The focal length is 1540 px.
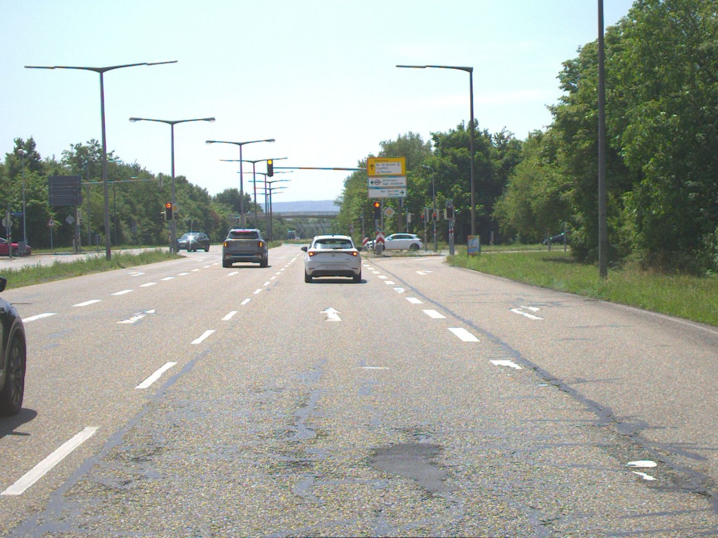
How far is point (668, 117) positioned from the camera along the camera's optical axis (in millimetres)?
46853

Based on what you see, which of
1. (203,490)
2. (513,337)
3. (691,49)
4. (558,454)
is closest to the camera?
(203,490)

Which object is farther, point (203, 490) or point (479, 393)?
point (479, 393)

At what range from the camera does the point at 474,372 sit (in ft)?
52.6

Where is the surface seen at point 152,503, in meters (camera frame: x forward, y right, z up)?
(8.48, -1.14, -1.28)

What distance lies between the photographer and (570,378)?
1537cm

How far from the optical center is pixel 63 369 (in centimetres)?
1644

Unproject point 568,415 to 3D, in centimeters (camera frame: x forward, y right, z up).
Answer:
(1233, 168, -117)

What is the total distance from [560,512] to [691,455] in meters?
2.29

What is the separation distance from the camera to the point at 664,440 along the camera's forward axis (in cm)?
1094

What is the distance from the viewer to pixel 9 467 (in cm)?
972

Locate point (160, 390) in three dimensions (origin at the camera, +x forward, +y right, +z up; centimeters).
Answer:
(1435, -185, -112)

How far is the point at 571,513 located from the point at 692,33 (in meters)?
44.3

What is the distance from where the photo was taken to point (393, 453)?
34.1 ft

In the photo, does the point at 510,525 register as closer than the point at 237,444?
Yes

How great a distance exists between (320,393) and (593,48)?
5759 centimetres

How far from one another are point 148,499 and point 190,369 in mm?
7728

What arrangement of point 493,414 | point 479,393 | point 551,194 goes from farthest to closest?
point 551,194
point 479,393
point 493,414

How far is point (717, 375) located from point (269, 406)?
5.21 meters

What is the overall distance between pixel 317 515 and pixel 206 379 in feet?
23.9

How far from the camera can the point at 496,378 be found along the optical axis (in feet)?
50.8

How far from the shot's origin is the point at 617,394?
1389 cm

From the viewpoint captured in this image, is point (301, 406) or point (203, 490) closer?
point (203, 490)
